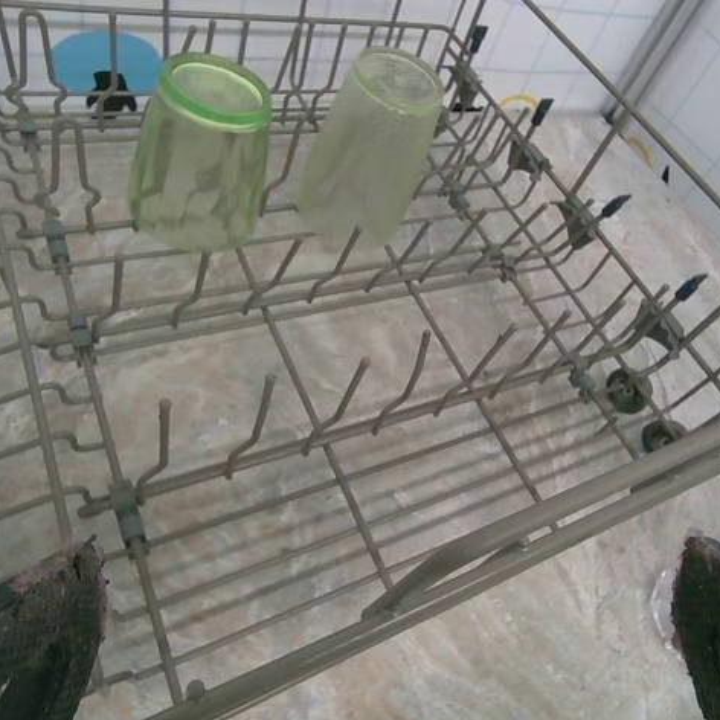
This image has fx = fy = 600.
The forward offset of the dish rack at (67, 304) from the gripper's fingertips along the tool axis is 28 centimetres.
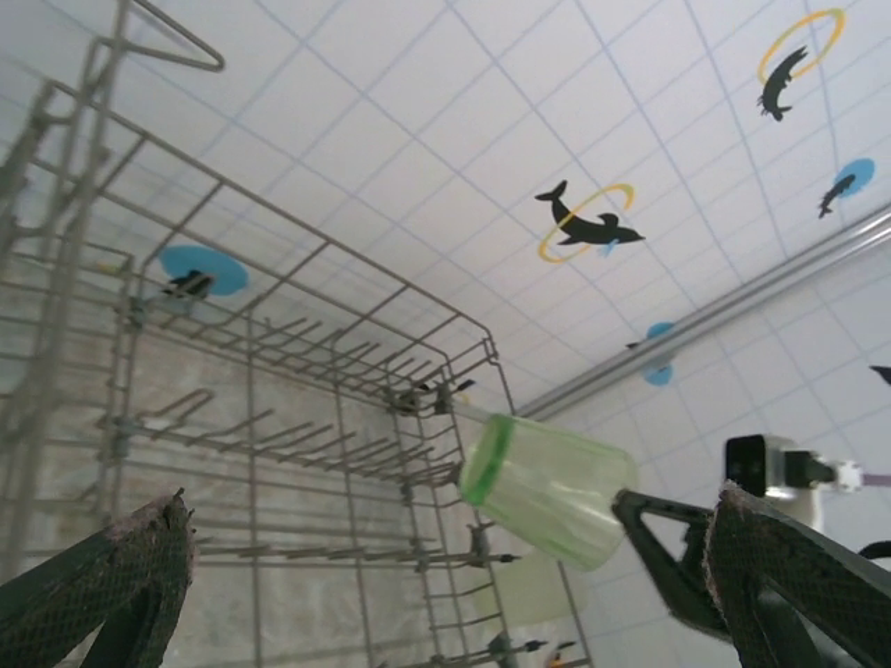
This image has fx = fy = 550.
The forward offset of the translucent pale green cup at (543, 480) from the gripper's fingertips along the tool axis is 18 centimetres.
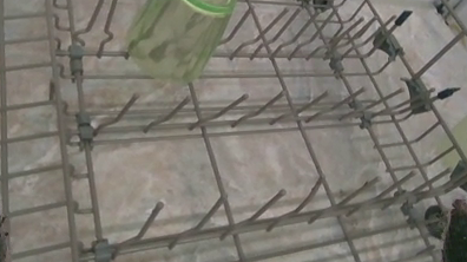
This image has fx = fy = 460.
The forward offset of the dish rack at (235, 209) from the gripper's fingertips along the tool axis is 25 centimetres.
